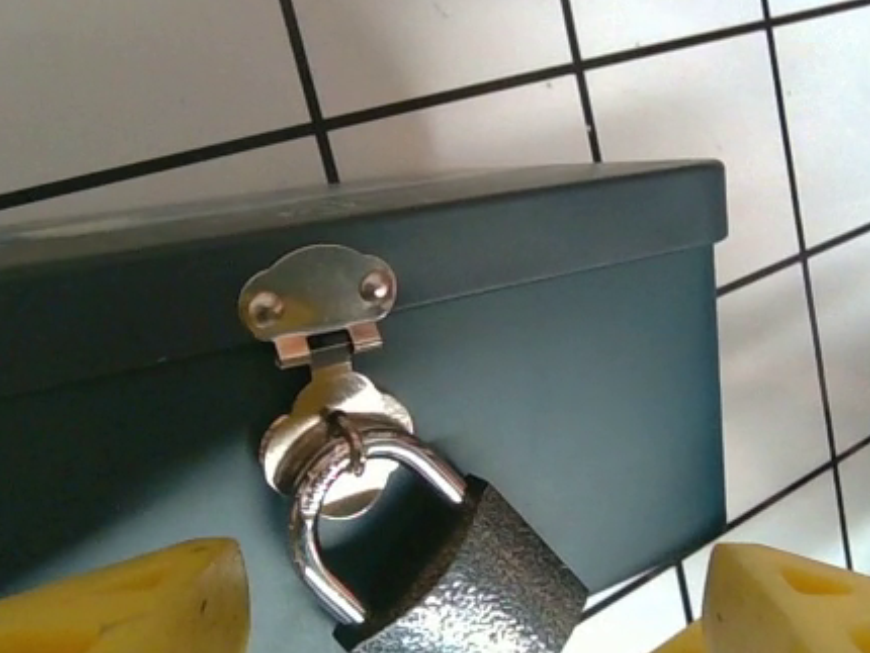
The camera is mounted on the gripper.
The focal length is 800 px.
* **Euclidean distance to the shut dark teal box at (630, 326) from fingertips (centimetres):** 6.3
